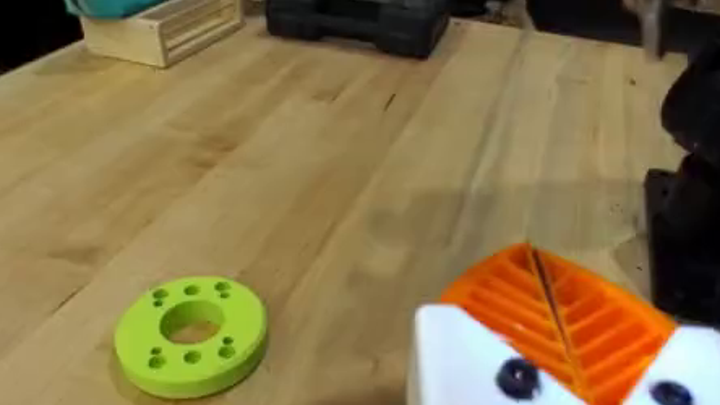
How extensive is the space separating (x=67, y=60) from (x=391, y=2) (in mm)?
403

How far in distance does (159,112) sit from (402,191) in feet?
0.923

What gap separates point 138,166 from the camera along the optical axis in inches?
21.39

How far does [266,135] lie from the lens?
60.3cm

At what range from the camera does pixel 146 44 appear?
71.9 centimetres

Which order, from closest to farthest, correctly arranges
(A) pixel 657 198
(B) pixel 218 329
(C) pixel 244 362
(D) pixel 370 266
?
(C) pixel 244 362 → (B) pixel 218 329 → (D) pixel 370 266 → (A) pixel 657 198

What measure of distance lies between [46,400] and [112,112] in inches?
14.50

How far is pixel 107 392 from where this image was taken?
33.8 cm

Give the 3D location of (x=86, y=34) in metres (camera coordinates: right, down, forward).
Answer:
(-0.331, -0.203, 0.749)

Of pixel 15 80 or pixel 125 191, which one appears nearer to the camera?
pixel 125 191

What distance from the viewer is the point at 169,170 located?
1.772 feet

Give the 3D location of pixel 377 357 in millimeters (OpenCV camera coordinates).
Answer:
(11, 98, 366)

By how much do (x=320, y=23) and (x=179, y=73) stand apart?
0.200 meters

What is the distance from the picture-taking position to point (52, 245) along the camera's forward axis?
0.447 m

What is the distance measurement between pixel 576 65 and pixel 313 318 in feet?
1.932

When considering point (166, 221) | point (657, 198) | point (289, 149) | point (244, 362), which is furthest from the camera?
point (289, 149)

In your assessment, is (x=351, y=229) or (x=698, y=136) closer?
(x=698, y=136)

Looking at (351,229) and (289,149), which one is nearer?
(351,229)

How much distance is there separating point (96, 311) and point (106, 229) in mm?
94

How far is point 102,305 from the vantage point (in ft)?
1.301

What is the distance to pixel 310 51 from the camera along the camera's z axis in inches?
31.50

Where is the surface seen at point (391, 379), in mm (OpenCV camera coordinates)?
(19, 108, 351)

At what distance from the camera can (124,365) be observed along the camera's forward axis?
1.089 ft
